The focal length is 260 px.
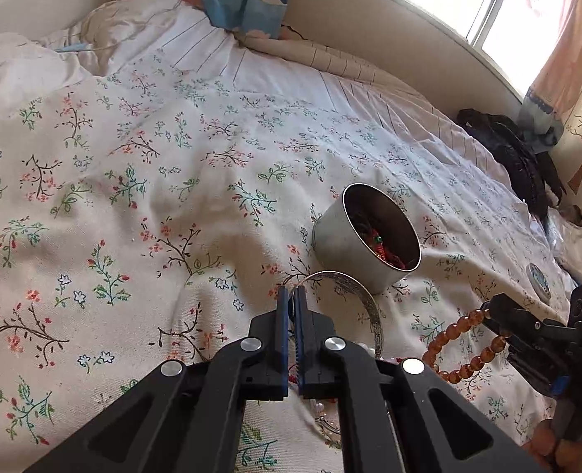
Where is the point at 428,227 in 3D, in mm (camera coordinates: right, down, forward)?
(181, -11, 302)

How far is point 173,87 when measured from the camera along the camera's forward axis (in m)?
0.378

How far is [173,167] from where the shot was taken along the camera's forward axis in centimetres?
24.7

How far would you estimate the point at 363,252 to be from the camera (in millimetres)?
193

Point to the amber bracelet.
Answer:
[453,341]

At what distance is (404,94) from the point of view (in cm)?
73.0

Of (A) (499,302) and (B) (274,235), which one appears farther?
(B) (274,235)

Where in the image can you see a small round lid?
[538, 280]

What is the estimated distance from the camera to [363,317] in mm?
206

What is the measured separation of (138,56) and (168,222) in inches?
15.65

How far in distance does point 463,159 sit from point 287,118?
581mm

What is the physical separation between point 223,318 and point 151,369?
0.185 ft

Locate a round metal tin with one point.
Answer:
(366, 241)

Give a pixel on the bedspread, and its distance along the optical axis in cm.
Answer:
(143, 208), 19.7 cm

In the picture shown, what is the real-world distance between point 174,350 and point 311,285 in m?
0.112

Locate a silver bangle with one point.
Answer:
(366, 303)

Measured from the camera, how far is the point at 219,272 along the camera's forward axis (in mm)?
180

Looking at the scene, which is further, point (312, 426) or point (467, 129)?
point (467, 129)

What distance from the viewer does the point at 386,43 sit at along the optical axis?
2.534 ft

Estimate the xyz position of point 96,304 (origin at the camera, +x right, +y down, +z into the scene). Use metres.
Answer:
(-0.129, 0.047, 0.130)

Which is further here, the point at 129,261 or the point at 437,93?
the point at 437,93

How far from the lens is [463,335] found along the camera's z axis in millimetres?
222
